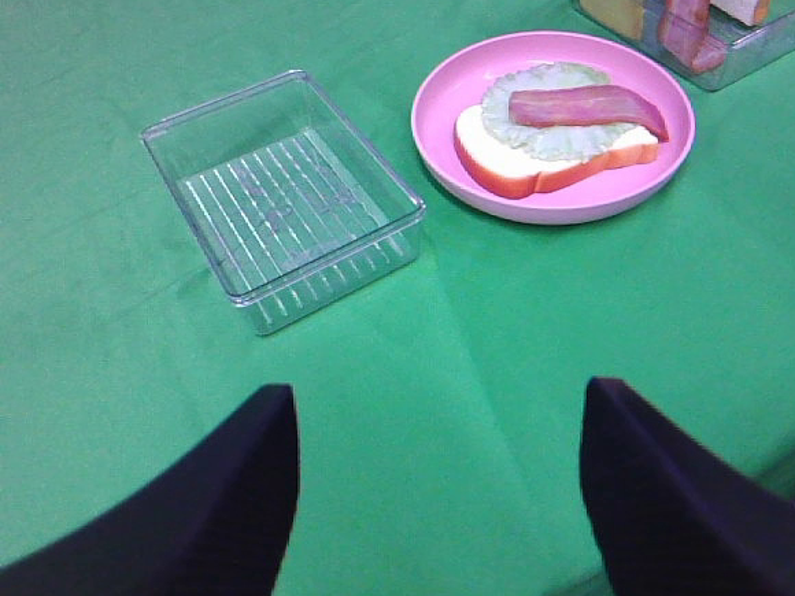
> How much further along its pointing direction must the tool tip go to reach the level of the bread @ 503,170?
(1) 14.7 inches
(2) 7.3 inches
(1)
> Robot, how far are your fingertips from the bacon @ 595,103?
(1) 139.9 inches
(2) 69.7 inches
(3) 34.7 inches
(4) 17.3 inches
(4)
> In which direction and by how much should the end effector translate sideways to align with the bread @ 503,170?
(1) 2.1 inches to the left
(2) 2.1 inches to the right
(2)
